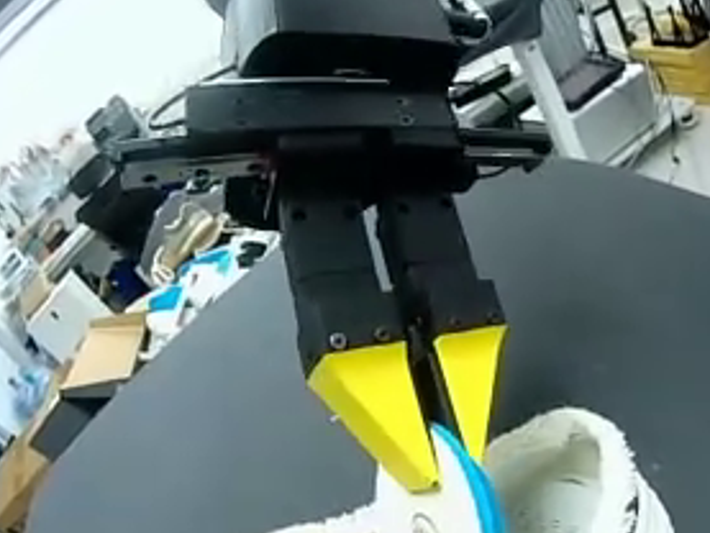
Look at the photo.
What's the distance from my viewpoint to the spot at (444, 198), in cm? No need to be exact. 16
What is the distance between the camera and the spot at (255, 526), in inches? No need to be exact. 11
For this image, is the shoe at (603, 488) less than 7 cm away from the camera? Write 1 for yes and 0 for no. 0
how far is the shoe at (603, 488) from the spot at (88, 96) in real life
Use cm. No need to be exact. 481
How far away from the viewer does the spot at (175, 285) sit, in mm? 1366
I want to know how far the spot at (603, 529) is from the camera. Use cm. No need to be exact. 11
